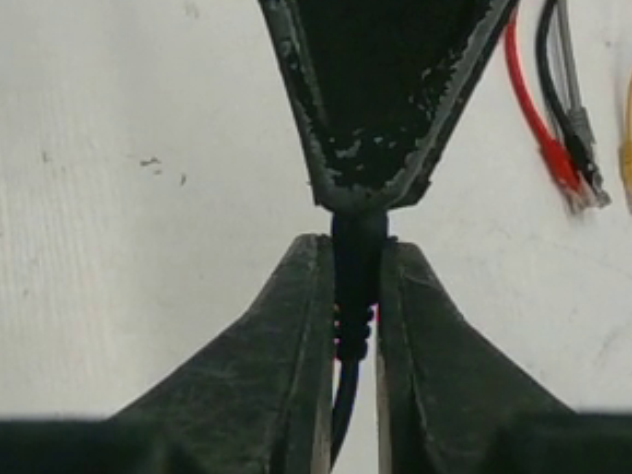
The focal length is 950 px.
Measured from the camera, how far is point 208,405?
84mm

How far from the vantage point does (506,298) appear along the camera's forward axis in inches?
18.93

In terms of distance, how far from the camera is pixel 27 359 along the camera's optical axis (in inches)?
14.55

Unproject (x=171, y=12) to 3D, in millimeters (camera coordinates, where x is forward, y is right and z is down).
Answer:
(442, -67, -106)

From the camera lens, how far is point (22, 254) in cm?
37.9

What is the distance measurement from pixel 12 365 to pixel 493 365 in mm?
303

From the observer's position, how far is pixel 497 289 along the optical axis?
18.89 inches

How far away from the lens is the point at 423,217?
472 mm

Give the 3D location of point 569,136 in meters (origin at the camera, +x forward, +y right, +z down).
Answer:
(0.520, 0.142, -0.056)

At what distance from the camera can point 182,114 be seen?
1.405 feet

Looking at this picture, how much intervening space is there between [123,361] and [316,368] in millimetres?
295

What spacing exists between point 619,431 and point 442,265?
0.44 meters

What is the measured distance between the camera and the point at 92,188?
0.40 metres

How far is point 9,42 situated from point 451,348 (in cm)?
34.9

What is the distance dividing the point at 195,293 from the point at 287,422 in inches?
12.99

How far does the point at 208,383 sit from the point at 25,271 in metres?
0.30

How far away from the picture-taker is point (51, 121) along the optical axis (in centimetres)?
40.0

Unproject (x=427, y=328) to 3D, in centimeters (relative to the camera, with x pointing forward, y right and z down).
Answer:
(10.4, 1.2, 1.0)
